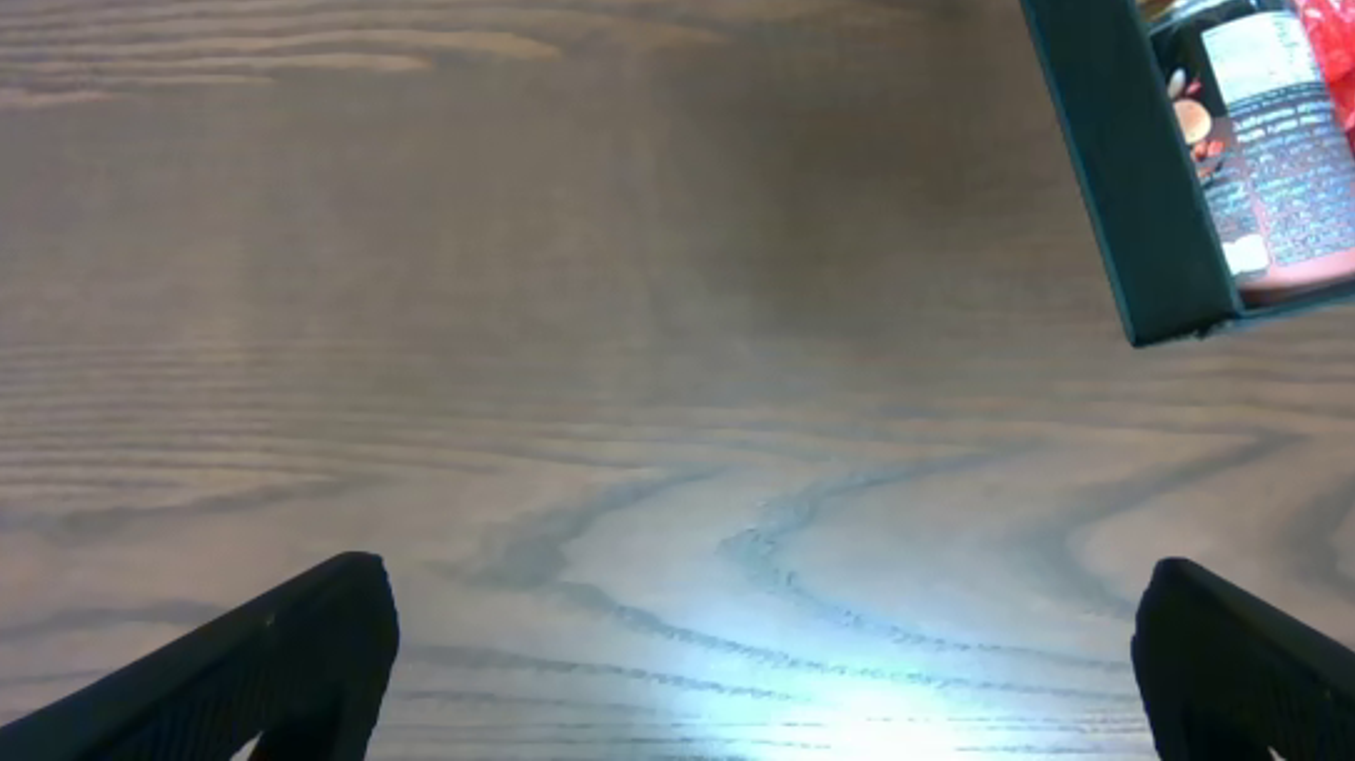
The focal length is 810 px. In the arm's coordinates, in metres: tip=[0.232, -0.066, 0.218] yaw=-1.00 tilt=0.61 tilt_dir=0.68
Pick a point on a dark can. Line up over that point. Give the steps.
Dark can: pixel (1276, 140)
Spot straight below the gripper: (799, 486)
Offset right in the image ≈ 0.149 m
Offset up in the image ≈ 0.110 m
Image right, in the arm's axes = (cos(yaw), sin(yaw)) = (cos(-1.00), sin(-1.00)) = (0.540, -0.841)
Image up, in the arm's axes = (-sin(yaw), cos(yaw)) = (0.841, 0.540)
Move = offset right * image right + offset up * image up = 0.149 * (0.540, -0.841) + 0.110 * (0.841, 0.540) = (0.173, -0.066) m
Target = tip + move = (0.232, -0.066) + (0.173, -0.066) = (0.405, -0.132) m
Distance to move = sqrt(0.173^2 + (-0.066)^2) = 0.185 m
Lined up before the move (within 0.02 m)? 0.185 >= 0.02, so no
